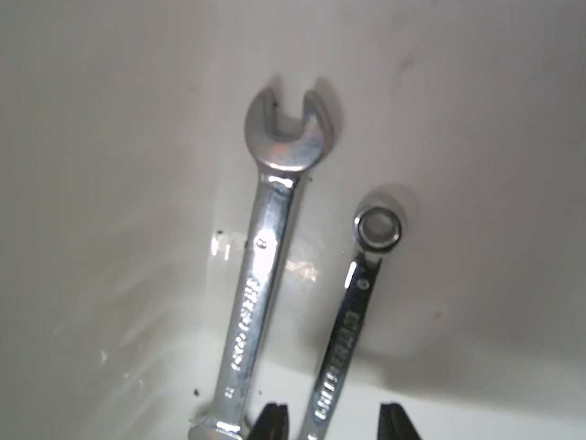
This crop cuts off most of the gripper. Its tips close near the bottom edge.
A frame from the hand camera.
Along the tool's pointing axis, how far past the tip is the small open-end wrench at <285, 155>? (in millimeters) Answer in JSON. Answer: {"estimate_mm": 20}
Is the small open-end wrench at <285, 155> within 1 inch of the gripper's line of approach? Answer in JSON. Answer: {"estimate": false}
